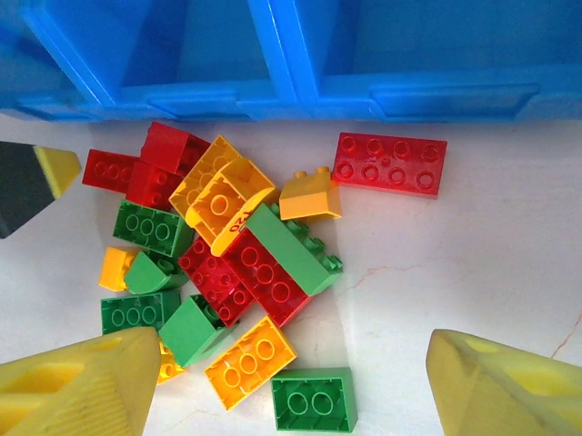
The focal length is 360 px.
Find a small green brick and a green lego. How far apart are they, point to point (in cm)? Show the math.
Small green brick: pixel (195, 331), depth ≈ 23.9 cm
Green lego: pixel (314, 400), depth ≈ 21.3 cm
Difference in the image plane ≈ 8.5 cm
Depth difference = 23.9 - 21.3 = 2.6 cm
Distance = sqrt(difference in the image plane^2 + depth difference^2) = sqrt(8.5^2 + 2.6^2) = 8.9 cm
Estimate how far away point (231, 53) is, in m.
0.284
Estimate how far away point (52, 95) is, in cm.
28.3
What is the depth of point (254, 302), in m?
0.240
